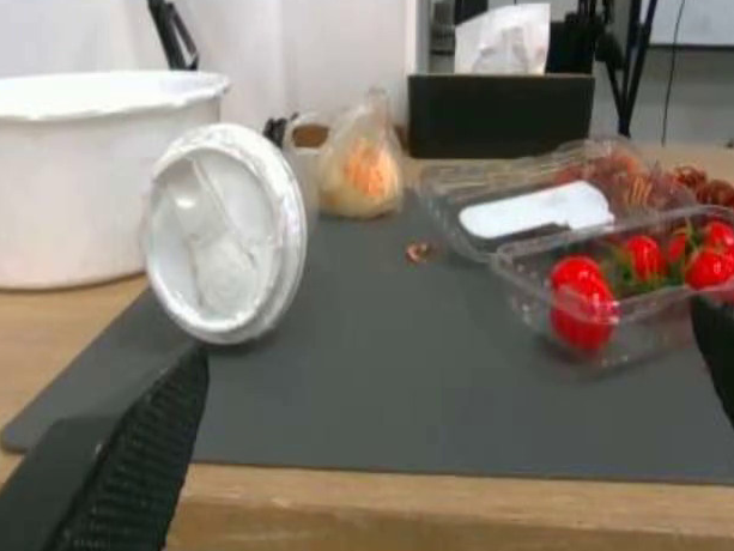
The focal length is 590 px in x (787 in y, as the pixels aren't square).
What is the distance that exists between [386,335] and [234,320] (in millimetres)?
85

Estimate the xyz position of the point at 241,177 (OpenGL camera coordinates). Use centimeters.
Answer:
(-6.4, 3.7, -30.4)

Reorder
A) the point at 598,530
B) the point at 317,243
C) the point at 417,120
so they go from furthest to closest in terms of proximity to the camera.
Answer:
the point at 417,120, the point at 317,243, the point at 598,530

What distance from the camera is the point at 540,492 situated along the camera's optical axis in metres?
0.223

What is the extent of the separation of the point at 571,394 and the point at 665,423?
0.042 metres

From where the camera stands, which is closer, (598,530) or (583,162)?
(598,530)

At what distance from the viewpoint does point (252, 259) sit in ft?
1.005

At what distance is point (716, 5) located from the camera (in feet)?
7.726

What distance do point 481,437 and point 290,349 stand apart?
0.399 ft

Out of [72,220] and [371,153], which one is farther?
[371,153]

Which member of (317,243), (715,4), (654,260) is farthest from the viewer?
(715,4)

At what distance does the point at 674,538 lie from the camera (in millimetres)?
202

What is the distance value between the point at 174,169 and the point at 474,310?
0.182 metres

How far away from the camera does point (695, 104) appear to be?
8.625ft

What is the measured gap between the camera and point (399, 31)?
2.565 feet

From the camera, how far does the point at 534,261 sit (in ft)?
1.192

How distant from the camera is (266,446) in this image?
0.255 meters

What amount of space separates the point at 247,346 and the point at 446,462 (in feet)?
0.449

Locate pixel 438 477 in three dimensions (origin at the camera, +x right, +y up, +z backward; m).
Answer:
(0.029, -0.061, -0.233)

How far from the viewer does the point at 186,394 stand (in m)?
0.112

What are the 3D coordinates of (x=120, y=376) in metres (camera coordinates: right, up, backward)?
(-0.128, -0.040, -0.309)

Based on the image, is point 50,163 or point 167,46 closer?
point 50,163

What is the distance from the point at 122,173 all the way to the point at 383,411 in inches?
8.99
